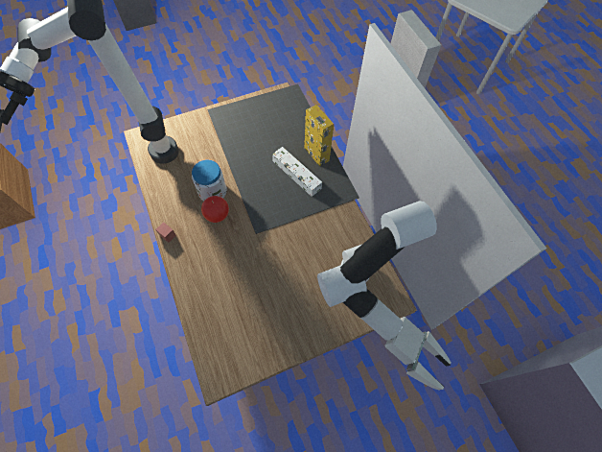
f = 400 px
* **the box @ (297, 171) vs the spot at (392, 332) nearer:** The spot at (392, 332)
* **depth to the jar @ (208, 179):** 1.155 m
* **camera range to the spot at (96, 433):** 1.656 m
